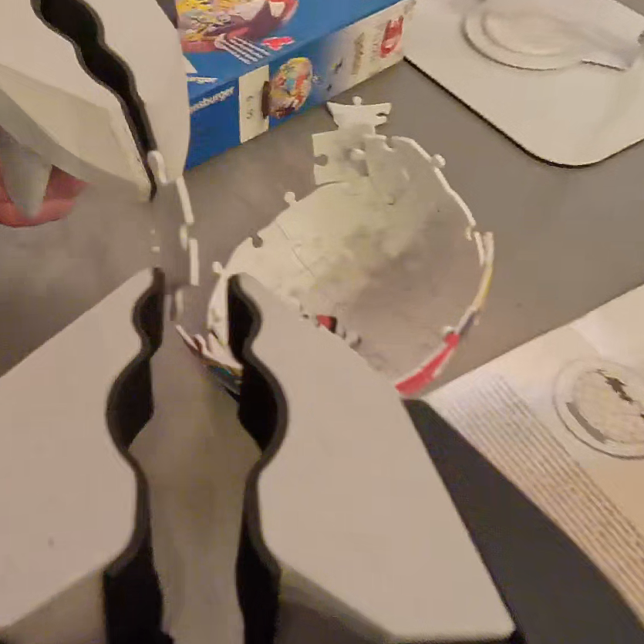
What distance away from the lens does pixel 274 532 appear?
0.07m

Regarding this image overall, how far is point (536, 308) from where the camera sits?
13.59 inches

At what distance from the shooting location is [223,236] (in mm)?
347

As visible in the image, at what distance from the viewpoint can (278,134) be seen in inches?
15.83

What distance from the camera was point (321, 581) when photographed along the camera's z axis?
0.07 m

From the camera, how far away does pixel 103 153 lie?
14.2 cm

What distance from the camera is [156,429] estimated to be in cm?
27.7

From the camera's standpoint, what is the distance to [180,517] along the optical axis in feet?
0.84
